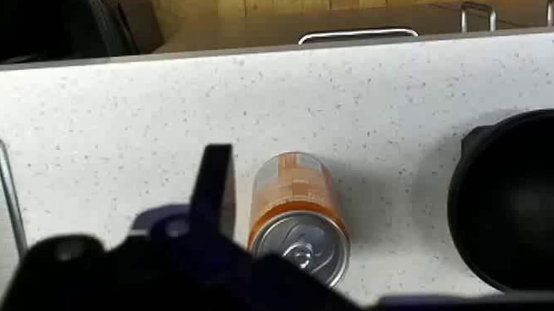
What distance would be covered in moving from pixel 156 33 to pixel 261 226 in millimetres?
968

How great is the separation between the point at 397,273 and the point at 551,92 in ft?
0.550

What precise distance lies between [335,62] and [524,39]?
12.8 centimetres

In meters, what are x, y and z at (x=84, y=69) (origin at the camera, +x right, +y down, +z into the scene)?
(-0.129, -0.058, 0.410)

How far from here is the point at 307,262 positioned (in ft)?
1.103

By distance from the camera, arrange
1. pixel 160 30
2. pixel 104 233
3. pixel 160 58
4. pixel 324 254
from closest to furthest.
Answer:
pixel 324 254 → pixel 160 58 → pixel 104 233 → pixel 160 30

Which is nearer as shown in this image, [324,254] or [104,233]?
[324,254]

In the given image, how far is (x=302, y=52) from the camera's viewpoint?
408mm

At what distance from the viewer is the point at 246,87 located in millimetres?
415

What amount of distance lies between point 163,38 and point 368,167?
92.0cm

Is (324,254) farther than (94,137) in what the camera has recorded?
No

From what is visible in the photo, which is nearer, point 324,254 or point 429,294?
point 324,254

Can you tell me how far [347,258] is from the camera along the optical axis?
13.64 inches

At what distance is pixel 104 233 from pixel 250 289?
372 millimetres

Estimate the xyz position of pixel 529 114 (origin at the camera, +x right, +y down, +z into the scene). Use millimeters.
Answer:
(158, -26, 381)

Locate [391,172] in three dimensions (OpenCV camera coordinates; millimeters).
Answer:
(80, 11, 432)

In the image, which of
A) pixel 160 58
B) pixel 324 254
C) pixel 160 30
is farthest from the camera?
pixel 160 30

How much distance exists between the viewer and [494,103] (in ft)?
1.375

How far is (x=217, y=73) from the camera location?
41.1cm

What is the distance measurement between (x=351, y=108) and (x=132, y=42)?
1.742 feet

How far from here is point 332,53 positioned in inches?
16.06

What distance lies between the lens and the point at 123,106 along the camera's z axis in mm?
418

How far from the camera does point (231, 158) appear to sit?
0.149 metres
